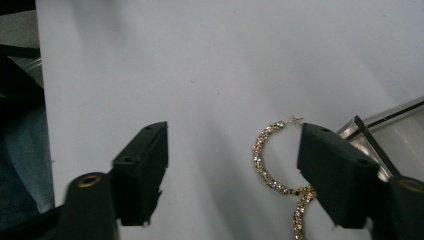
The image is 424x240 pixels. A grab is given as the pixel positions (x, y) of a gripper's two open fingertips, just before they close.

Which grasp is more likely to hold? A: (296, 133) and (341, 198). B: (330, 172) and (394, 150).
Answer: B

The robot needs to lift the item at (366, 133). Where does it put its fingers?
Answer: [[325, 162], [388, 142]]

